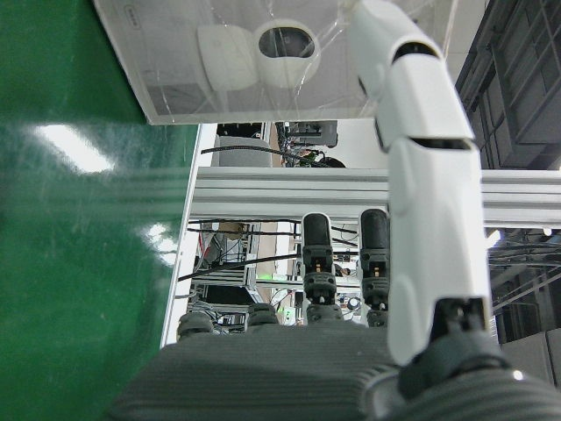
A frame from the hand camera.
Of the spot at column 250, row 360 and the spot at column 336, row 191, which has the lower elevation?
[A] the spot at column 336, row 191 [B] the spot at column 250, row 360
[B] the spot at column 250, row 360

